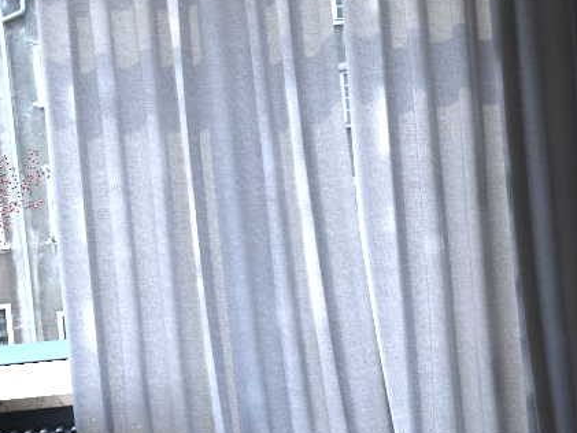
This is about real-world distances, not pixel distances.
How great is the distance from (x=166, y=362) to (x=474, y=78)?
48.3 inches

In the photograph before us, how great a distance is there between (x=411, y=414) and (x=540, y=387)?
1.27 ft

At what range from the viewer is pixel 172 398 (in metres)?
3.51

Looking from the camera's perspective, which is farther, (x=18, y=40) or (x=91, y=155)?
(x=18, y=40)

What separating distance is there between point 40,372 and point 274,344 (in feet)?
2.73

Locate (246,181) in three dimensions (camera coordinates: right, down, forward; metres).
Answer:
(-0.12, -0.10, 3.51)

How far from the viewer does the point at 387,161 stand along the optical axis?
361cm

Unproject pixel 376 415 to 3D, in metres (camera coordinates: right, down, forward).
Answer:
(0.26, 0.58, 3.55)

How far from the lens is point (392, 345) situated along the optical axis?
11.8 feet

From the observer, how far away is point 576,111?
11.9ft

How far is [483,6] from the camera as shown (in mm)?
3605

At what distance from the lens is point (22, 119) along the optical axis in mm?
3857

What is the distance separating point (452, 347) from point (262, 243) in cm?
65

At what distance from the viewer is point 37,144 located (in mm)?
3862

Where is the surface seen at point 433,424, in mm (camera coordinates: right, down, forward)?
(427, 612, 3583)

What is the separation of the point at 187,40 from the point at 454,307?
1.10 m

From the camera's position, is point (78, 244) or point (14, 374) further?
point (14, 374)

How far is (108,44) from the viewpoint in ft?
11.5

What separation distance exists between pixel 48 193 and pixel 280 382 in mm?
998

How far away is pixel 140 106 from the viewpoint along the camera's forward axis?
349 cm
